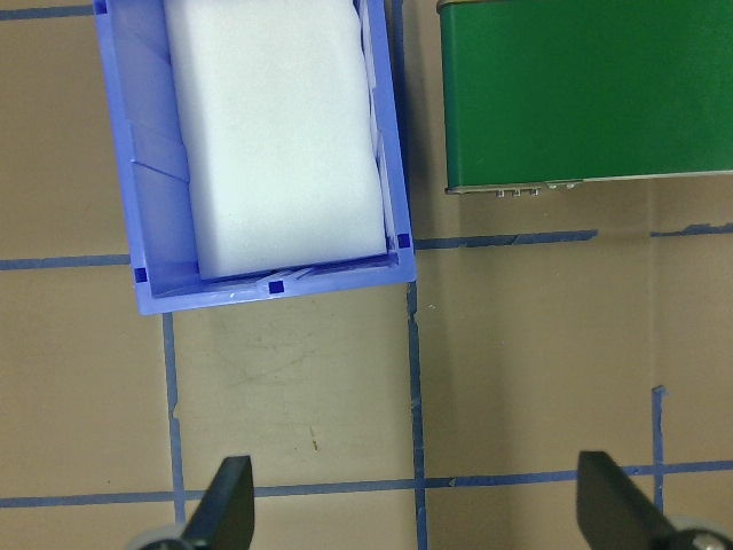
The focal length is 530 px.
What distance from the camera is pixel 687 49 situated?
0.430 m

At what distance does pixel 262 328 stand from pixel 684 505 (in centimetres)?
45.6

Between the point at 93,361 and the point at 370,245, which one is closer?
the point at 370,245

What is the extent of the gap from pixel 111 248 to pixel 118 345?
96 millimetres

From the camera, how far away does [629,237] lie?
1.683 ft

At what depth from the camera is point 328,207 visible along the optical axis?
476 millimetres

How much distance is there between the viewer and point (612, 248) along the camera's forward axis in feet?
1.685

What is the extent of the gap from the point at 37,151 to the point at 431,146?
0.381 meters

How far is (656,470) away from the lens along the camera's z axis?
1.727 feet

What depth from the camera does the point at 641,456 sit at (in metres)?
0.525

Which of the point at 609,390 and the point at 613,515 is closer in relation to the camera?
the point at 613,515

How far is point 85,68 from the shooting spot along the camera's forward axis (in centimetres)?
50.7

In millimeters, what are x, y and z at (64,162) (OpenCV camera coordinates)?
(-297, -110, 513)

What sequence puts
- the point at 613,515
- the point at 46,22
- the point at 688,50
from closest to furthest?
the point at 613,515
the point at 688,50
the point at 46,22

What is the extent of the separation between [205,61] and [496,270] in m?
0.330

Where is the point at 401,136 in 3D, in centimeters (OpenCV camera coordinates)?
(2.9, -13.3, 50.8)

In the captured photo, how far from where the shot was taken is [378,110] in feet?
1.227

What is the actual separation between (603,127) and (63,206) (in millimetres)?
499

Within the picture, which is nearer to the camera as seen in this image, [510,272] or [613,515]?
[613,515]

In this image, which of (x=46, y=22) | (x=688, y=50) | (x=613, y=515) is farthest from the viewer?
(x=46, y=22)

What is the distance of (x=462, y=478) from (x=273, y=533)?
0.198 metres

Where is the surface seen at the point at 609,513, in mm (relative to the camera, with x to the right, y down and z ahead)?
(55, 55, 121)

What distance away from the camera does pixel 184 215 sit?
0.461m
